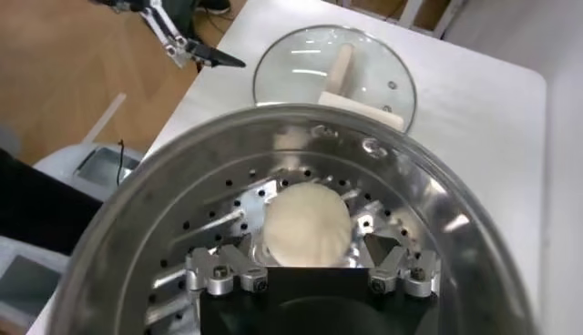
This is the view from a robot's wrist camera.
Query: Along the viewing direction, how far away is the baozi seen at (306, 223)? Reply in plain English.
Result: The estimated depth of the baozi seen at (306, 223) from the camera is 0.233 meters.
Query: Say whether the point at (47, 76) sits closer to the lens than the point at (182, 154) does. (Y/N)
Result: N
Query: The baozi seen at (306, 223) and the point at (283, 34): distance? Reply in plain English.
Result: The 3D distance between the baozi seen at (306, 223) and the point at (283, 34) comes to 0.448 meters.
Query: How far does the point at (314, 269) lie from the point of view of this shot? Reply in plain English.
Result: The point at (314, 269) is at a depth of 0.166 meters.
Query: Length of the straight line joining the point at (47, 76) and the point at (46, 176)? Reply in plain English.
Result: distance from the point at (47, 76) to the point at (46, 176) is roughly 0.962 meters
Query: Has the point at (300, 319) got more than 0.26 meters of space between it and the camera? (Y/N)
Result: N
Query: Can you tell how far the point at (251, 198) is from the camera? Reply in plain English.
Result: The z-distance from the camera to the point at (251, 198) is 0.285 meters.
